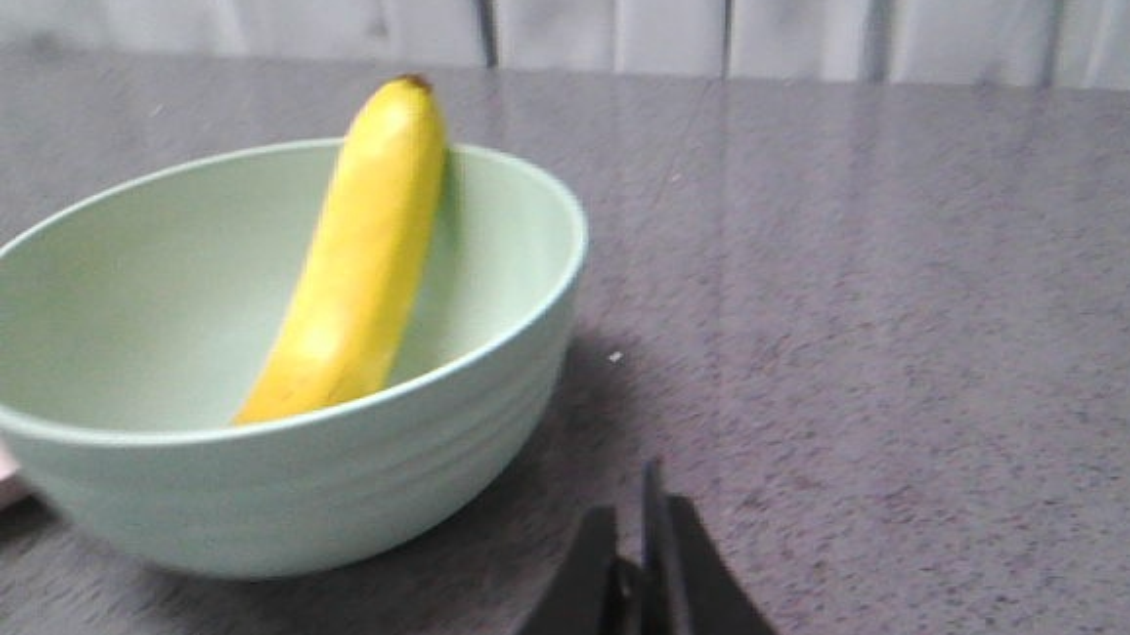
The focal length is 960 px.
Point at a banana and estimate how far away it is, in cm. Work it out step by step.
Location: (341, 335)
Edge pixels: (311, 244), (416, 285)
Size in pixels = √((416 − 311)² + (285 − 244)²) = 113 px
True size ≈ 4.1 cm
Depth = focal length × true size ÷ size in pixels = 960 × 4.1 ÷ 113 = 34.8 cm
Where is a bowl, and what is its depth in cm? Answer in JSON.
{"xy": [141, 297], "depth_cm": 37.1}
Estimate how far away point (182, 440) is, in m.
0.235
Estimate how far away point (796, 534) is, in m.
0.330
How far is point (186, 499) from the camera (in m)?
0.249
